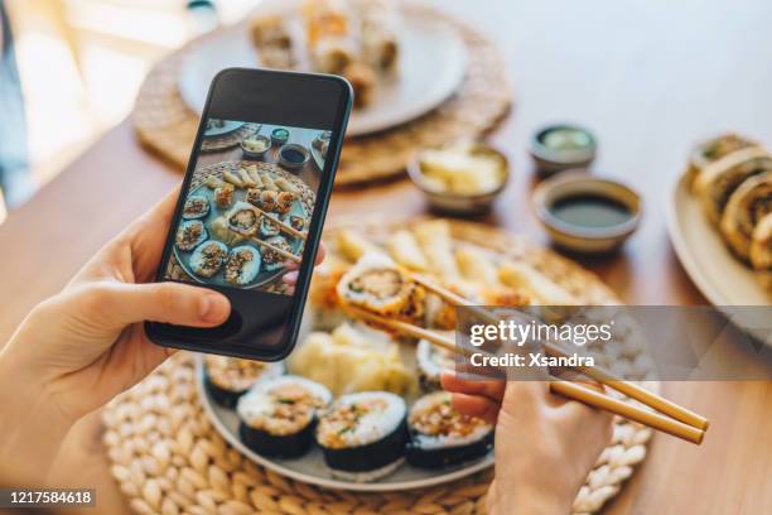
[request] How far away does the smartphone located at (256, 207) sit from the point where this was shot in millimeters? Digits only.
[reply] 594
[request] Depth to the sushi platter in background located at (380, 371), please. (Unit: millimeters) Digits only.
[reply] 680
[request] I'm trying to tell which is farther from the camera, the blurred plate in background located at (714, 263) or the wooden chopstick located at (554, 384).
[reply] blurred plate in background
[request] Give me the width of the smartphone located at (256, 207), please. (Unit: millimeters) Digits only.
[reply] 77
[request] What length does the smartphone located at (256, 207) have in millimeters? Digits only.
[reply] 155
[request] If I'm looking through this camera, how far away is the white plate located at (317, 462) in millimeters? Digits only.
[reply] 643
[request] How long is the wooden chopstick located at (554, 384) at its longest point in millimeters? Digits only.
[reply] 191
